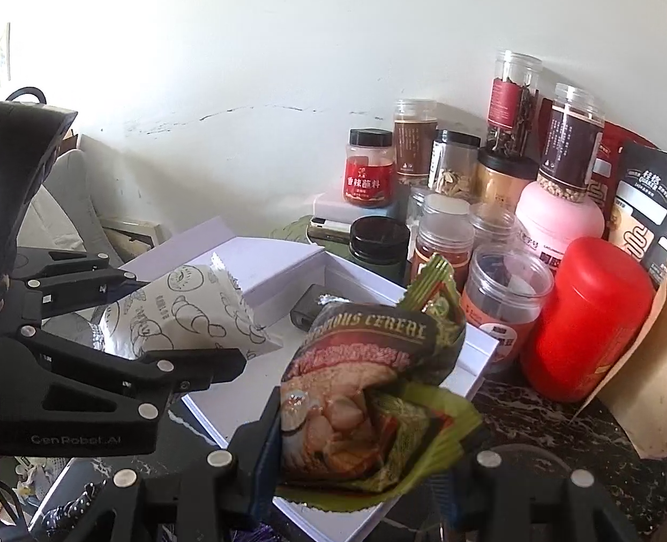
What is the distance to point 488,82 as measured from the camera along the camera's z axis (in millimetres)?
355

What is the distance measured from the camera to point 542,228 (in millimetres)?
293

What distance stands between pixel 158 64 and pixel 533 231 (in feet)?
2.499

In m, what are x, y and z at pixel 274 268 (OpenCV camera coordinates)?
(-0.065, -0.003, 0.361)

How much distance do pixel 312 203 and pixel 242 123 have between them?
0.203 m

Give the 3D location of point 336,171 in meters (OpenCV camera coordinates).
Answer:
(0.004, -0.164, 0.527)

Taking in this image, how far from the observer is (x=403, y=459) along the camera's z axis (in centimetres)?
7.2

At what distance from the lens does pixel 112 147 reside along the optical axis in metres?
0.732

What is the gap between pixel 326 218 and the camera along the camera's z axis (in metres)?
0.506

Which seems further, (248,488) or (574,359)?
(574,359)

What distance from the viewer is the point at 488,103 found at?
371 millimetres

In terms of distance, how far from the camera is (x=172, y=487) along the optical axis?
0.062 meters

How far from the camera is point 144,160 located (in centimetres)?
70.3

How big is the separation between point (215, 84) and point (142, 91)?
24.7 centimetres

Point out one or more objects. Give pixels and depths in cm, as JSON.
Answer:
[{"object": "bread packet", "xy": [194, 307], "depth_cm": 14.3}, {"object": "cereal packet", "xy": [371, 383], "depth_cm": 7.9}]

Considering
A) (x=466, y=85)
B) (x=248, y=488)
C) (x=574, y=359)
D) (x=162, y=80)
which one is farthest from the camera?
(x=162, y=80)

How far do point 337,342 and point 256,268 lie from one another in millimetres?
294

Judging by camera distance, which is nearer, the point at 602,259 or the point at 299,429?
the point at 299,429
